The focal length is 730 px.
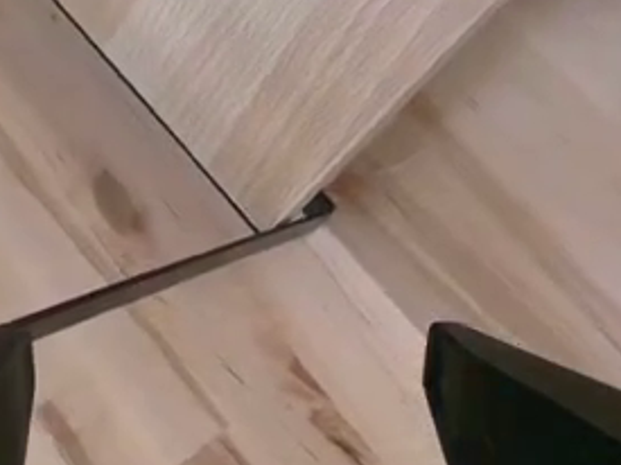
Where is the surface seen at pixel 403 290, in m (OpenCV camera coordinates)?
(0.031, 0.020, 0.265)

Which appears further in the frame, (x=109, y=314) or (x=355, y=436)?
(x=109, y=314)

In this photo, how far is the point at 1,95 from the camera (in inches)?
12.62

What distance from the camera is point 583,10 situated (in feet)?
0.763

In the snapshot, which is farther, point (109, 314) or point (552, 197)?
point (109, 314)

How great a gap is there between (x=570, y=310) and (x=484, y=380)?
0.534ft

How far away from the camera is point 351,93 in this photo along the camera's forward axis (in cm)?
21.4

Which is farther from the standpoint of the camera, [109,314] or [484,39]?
[109,314]

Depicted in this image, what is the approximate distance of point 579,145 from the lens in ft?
0.782

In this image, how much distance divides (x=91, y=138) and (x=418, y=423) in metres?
0.173

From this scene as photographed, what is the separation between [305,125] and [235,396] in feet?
0.418

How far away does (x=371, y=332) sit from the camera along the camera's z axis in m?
0.272

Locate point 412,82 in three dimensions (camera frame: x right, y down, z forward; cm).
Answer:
(2.6, -4.1, 20.7)

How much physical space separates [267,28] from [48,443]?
23.3 cm

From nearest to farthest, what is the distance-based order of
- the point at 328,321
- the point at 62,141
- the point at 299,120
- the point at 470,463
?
the point at 470,463, the point at 299,120, the point at 328,321, the point at 62,141

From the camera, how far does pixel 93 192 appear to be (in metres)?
0.309

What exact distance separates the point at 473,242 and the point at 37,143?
0.191 metres

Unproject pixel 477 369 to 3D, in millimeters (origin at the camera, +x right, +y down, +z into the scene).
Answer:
(20, 17, 97)

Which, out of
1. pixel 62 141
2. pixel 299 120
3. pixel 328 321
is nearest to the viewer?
pixel 299 120

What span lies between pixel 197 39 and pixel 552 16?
4.19 inches

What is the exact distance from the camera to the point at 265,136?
0.226 meters

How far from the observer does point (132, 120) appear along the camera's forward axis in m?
0.296

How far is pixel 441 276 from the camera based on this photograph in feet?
0.852
